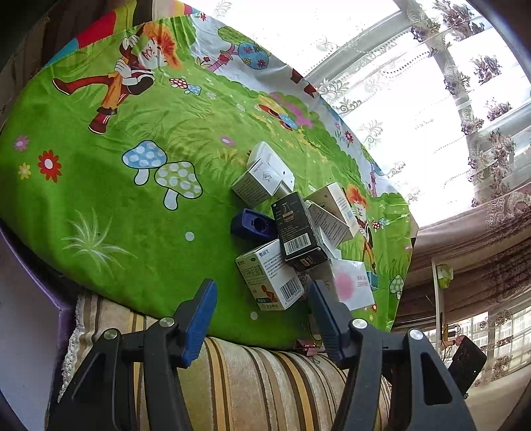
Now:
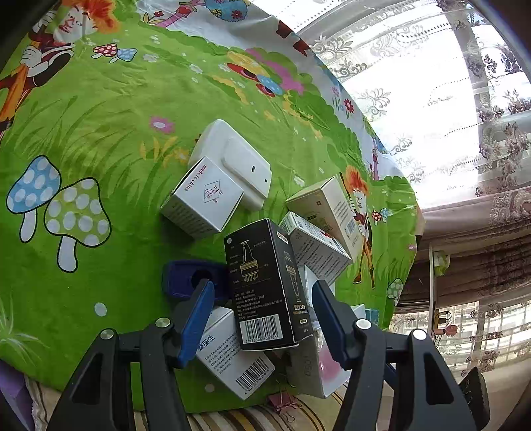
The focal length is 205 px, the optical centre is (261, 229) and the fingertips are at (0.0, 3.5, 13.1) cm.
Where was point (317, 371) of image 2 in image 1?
[334, 290]
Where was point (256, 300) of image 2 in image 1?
[294, 229]
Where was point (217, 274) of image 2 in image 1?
[268, 223]
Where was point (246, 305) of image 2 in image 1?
[287, 233]
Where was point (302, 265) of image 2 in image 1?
[318, 227]
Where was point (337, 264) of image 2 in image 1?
[340, 230]
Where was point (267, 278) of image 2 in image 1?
[300, 217]
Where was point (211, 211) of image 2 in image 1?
[266, 185]
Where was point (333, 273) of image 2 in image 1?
[338, 237]
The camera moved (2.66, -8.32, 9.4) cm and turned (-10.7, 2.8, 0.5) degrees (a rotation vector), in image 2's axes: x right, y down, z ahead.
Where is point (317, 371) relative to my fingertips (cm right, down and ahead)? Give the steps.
Same point in image 1: (334, 290)
Lens distortion: too large to triangulate
Depth by eye ≈ 12.4 cm
Right of the camera ≈ 4.3 cm
Down from the camera ≈ 10.8 cm
From the fingertips = (right, down, depth) - fingertips = (4.3, 10.8, 12.4) - (0.0, 3.5, 13.1) = (4.3, 7.3, -0.7) cm
Is that point where the fingertips would close? no
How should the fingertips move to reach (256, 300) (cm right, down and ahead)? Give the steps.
Same point in image 1: (294, 229)
Lens distortion: small
Corrected for the turn = (294, 229) rotated by (10.7, -2.8, -0.5) degrees = (284, 190)
Parallax in y = 190 - 300 = -110 px
Pixels from centre = 190 - 229 = -39 px
Depth = (focal length * move down - pixels from centre * move ahead) / parallax = (205 * (-8.32) - (-39) * 9.4) / (-110) = (-1705.6 - (-366.6)) / (-110) = -1339 / (-110) = 12.2 cm
Right of the camera ≈ -0.3 cm
Down from the camera ≈ 4.4 cm
From the fingertips = (right, down, depth) - fingertips = (-0.3, 4.4, 12.2) - (0.0, 3.5, 13.1) = (-0.3, 0.9, -0.9) cm
Is that point where the fingertips would close? yes
